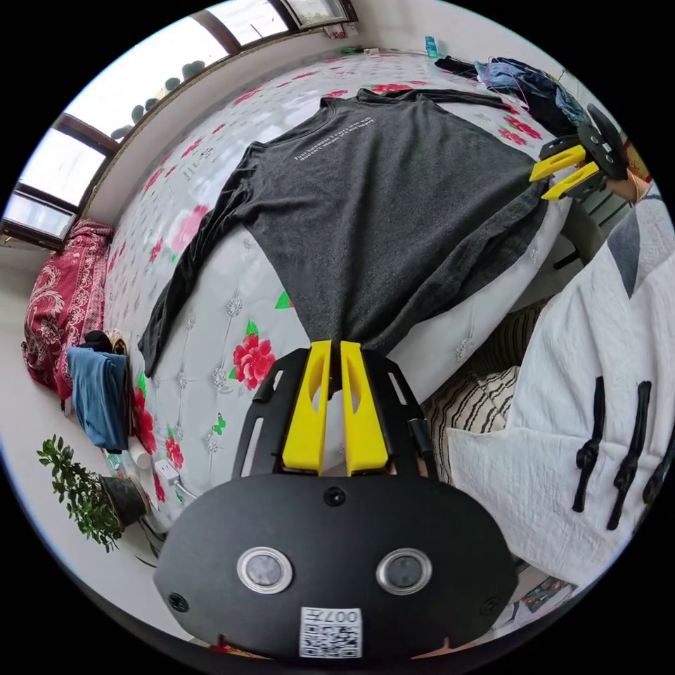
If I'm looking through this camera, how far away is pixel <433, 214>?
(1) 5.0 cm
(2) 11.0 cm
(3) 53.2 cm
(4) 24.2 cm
4
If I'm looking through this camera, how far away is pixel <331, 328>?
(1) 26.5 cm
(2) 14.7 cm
1
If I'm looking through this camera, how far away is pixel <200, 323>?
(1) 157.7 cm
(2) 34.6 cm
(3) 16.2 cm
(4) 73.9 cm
2
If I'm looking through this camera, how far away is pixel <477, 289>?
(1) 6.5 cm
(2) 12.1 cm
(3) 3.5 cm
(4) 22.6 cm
4
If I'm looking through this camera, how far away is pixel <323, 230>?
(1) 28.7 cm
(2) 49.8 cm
1
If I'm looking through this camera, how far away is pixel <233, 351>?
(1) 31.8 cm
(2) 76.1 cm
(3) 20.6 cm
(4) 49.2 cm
1
